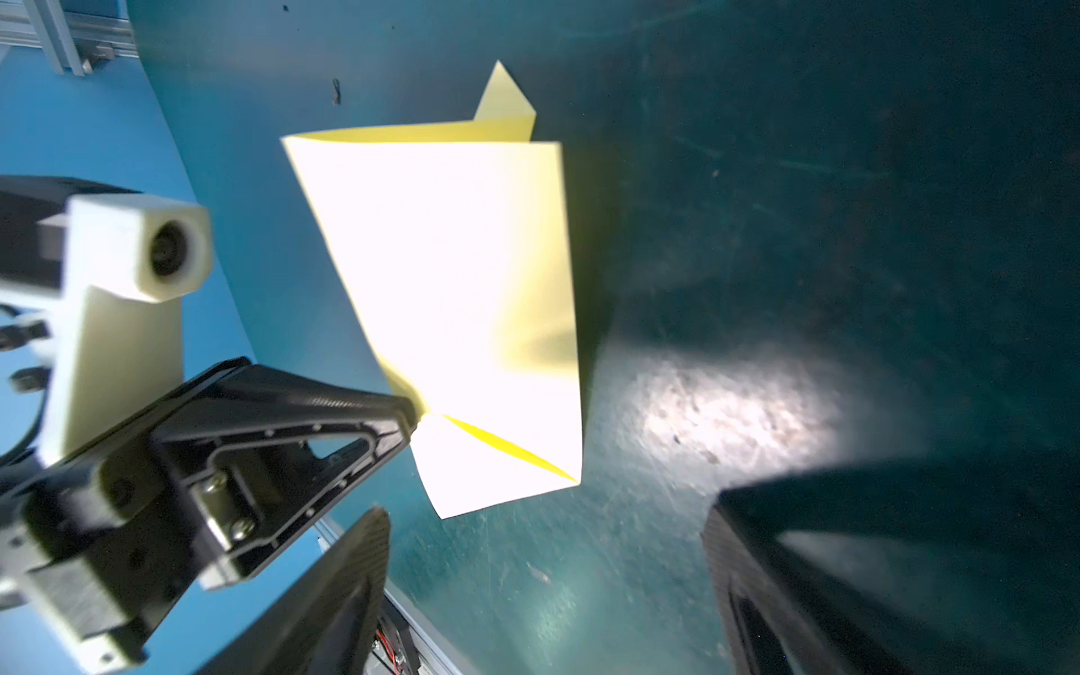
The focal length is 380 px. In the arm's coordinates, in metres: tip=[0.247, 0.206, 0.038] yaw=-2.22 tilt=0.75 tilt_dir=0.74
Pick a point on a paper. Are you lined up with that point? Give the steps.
Paper: at (436, 202)
Spot straight below the gripper: (603, 466)
Offset right in the image: about -0.049 m
Offset up in the image: about 0.072 m
Image right, in the arm's axes = (cos(yaw), sin(yaw)) = (cos(-2.22), sin(-2.22)) = (-0.605, -0.797)
Image up, in the arm's axes = (-sin(yaw), cos(yaw)) = (0.797, -0.605)
Move = offset right * image right + offset up * image up = -0.049 * (-0.605, -0.797) + 0.072 * (0.797, -0.605) = (0.087, -0.005) m
Goal = tip + move = (0.247, 0.206) + (0.087, -0.005) = (0.334, 0.201) m
Distance to move = sqrt(0.087^2 + (-0.005)^2) = 0.087 m
Lined up (within 0.02 m)? 0.087 >= 0.02, so no
